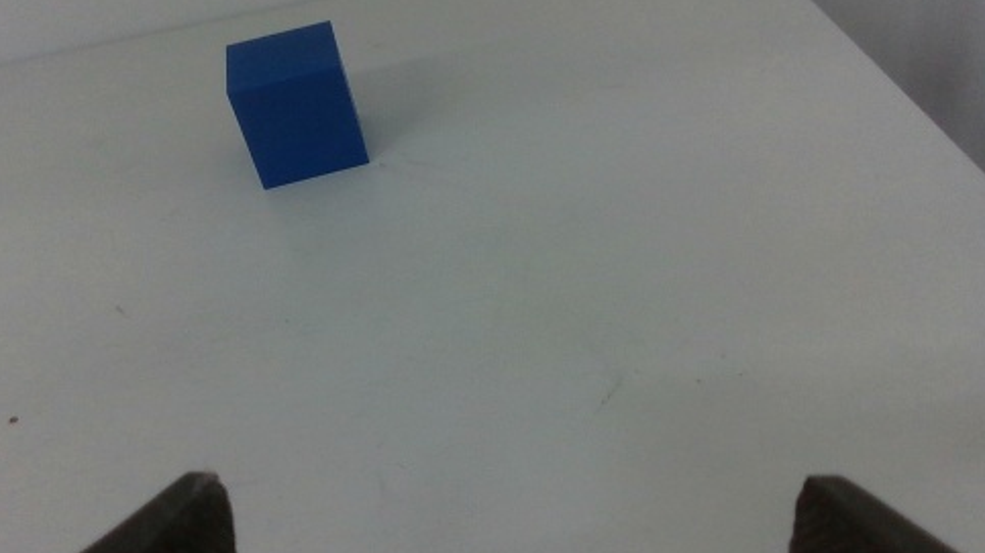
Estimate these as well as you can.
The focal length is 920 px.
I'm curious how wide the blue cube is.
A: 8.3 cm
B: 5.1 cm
B

